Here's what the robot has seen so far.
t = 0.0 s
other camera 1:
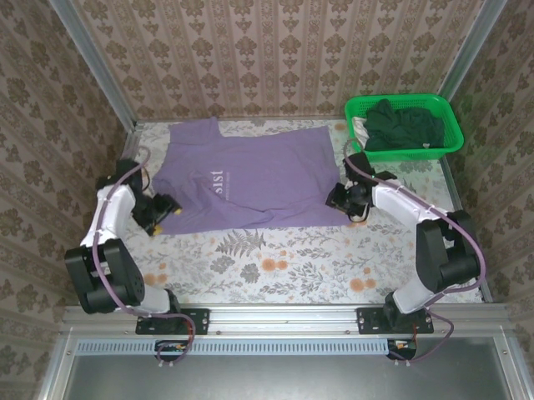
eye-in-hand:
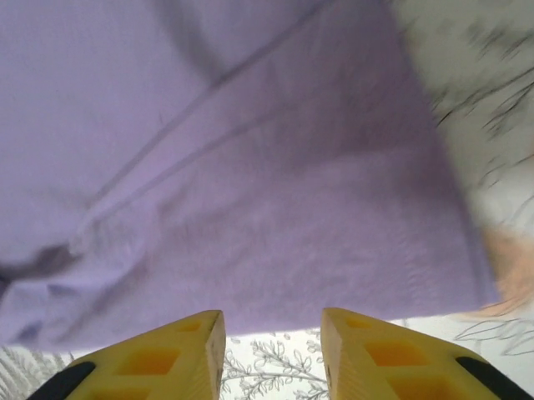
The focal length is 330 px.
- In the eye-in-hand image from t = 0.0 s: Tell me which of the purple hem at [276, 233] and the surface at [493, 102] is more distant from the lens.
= purple hem at [276, 233]
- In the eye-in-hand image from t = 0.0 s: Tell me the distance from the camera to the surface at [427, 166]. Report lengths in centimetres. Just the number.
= 12.2
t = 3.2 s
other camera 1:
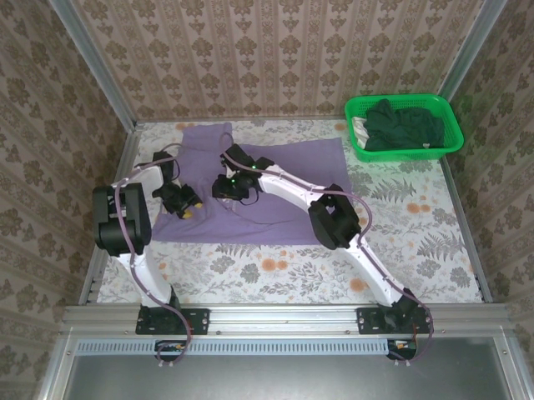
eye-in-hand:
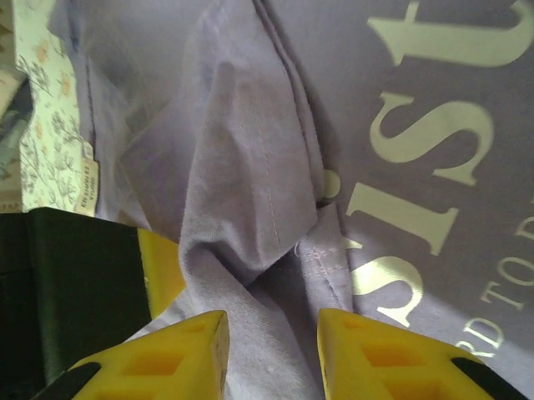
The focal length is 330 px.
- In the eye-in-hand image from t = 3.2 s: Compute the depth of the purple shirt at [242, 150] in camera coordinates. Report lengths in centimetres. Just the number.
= 12.7
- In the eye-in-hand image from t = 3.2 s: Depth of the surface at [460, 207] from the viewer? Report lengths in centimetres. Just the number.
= 9.4
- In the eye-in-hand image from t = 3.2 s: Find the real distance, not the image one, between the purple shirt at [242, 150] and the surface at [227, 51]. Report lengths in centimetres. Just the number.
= 4.6
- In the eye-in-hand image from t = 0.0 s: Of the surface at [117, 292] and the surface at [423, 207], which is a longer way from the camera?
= surface at [117, 292]
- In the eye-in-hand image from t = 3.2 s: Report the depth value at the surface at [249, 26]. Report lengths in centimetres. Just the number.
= 12.9
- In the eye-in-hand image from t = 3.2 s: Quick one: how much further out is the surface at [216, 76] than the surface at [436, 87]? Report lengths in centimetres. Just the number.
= 4.5
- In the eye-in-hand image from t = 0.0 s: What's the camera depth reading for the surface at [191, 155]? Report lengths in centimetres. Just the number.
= 16.1
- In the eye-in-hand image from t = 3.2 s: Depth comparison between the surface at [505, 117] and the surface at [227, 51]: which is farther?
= surface at [227, 51]
